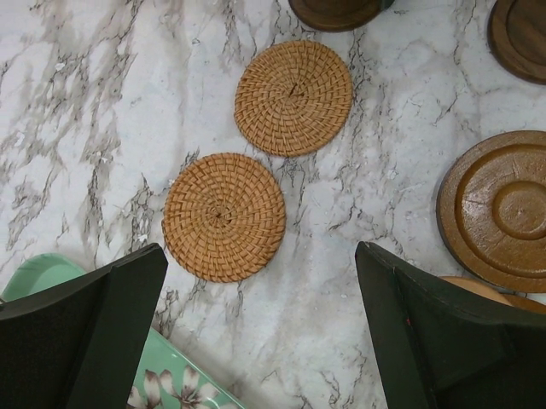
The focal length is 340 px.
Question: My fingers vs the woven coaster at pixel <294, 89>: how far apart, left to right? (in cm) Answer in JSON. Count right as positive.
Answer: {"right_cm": 2.4}

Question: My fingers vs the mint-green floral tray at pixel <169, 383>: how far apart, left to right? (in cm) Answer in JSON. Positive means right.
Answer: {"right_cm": -8.0}

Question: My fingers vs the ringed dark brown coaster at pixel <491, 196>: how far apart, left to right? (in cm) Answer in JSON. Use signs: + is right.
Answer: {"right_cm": 15.7}

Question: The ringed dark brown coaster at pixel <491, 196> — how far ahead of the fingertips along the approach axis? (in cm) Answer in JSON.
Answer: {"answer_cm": 7.1}

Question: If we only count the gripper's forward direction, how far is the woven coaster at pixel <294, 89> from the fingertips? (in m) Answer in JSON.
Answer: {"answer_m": 0.168}

